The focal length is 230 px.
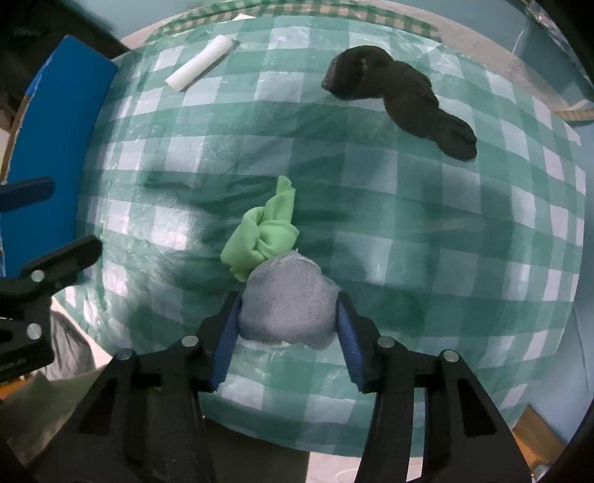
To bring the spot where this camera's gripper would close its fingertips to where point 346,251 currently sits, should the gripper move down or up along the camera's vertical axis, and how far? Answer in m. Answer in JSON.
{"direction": "up", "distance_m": 0.029}

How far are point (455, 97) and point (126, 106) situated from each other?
0.32m

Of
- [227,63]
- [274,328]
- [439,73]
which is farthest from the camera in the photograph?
[227,63]

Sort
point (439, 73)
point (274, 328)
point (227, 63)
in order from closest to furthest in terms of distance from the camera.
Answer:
1. point (274, 328)
2. point (439, 73)
3. point (227, 63)

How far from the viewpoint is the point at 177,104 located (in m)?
0.16

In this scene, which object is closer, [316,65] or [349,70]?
[349,70]

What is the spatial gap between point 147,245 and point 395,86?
21.5 centimetres

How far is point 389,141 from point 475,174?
2.80 inches

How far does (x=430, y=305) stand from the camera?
12.6 centimetres

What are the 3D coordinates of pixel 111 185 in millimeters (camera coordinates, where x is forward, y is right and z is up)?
(177, -179, 55)

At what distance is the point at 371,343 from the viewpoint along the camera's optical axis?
0.07m

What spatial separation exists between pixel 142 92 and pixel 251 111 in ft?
0.49

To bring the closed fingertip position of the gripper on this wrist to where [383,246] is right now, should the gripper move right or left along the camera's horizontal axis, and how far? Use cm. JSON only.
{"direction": "right", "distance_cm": 5.8}

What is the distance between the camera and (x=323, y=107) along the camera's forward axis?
13.9 cm

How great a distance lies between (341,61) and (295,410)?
0.25 m

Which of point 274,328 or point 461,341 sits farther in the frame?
point 461,341

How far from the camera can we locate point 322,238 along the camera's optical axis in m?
0.14

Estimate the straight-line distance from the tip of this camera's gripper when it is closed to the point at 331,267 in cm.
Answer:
3.4

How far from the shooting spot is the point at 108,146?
0.18 metres

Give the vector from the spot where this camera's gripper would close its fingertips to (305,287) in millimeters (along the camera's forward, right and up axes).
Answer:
(-30, 7, 16)

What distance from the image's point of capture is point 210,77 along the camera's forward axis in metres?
0.16

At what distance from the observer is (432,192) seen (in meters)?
0.13

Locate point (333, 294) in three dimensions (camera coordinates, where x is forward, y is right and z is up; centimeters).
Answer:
(10.7, 2.3, -2.6)

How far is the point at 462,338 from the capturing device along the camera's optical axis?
0.12m

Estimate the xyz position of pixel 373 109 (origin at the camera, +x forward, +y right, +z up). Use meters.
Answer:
(0.133, 0.060, 0.091)

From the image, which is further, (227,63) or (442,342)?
(227,63)

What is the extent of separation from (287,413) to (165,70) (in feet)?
1.13
